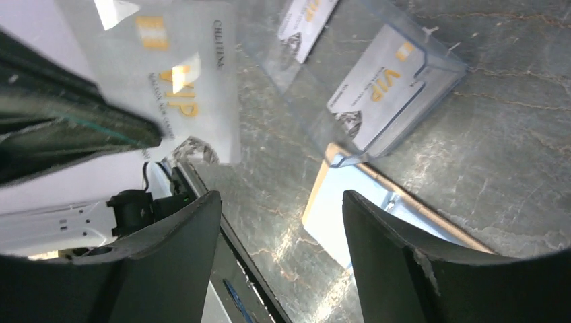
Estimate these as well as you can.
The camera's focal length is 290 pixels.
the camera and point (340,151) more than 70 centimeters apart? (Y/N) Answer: N.
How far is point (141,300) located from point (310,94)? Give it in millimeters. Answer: That's roughly 262 millimeters.
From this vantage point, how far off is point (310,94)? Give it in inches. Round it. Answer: It's about 12 inches away.
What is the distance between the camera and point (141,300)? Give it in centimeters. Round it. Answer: Maybe 7 centimeters.
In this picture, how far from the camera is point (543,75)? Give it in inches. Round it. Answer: Somewhere near 6 inches.
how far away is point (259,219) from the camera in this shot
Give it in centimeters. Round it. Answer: Somewhere near 40 centimeters.
